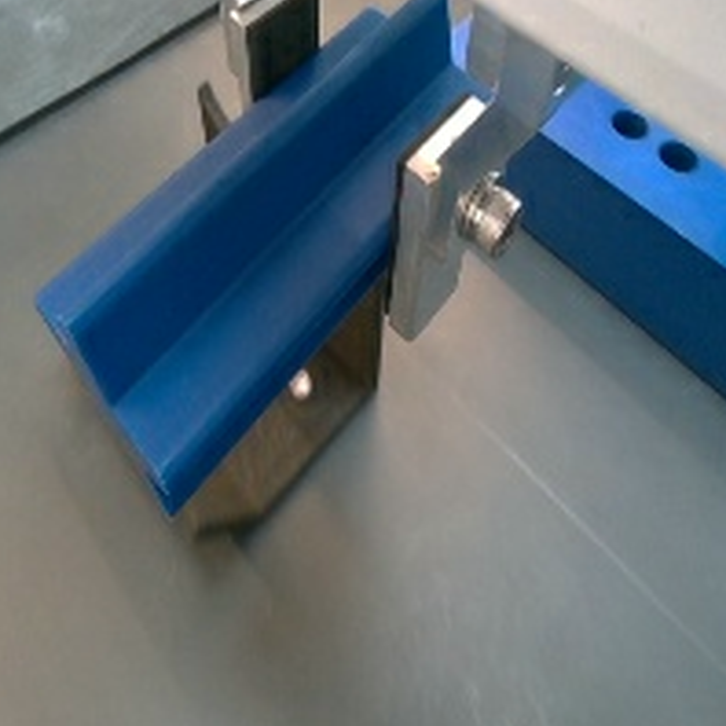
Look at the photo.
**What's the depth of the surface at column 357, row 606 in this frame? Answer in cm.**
23.9 cm.

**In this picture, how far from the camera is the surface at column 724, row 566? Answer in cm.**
25.3 cm.

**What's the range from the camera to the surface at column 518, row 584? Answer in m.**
0.246 m.

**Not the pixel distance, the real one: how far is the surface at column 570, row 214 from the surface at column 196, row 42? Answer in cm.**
28.3 cm.

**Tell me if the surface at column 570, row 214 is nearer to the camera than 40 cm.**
Yep.

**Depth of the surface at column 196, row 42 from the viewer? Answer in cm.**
41.2 cm.

